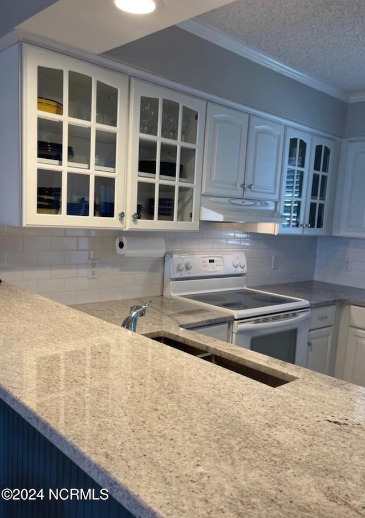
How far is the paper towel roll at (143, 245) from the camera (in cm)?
238.9
